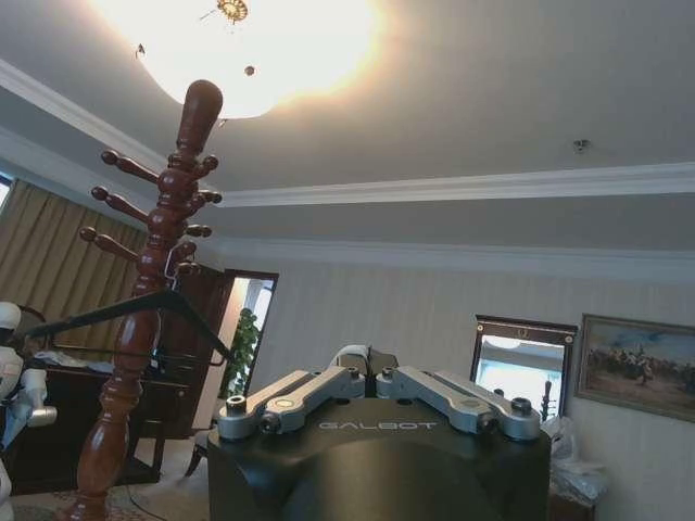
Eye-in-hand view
- Give the depth of the spot at (90, 416) relative to the camera.
- 2.98 m.
- What's the camera depth reading for the spot at (93, 287)?
- 4.60 m.
- Is the spot at (210, 58) more in the foreground than the spot at (156, 455)?
- Yes.
- How far away from the viewer does the spot at (338, 315) sit?
- 4.27 m.
